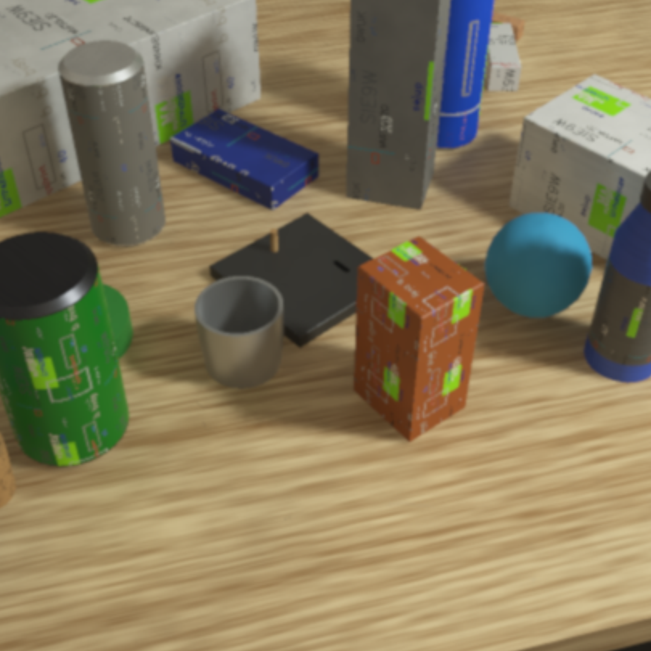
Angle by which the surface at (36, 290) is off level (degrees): 0
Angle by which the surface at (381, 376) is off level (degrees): 90
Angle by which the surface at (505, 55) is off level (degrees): 0
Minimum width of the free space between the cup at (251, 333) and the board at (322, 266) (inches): 0.3
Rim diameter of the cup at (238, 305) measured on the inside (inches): 1.9
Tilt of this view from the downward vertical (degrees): 46
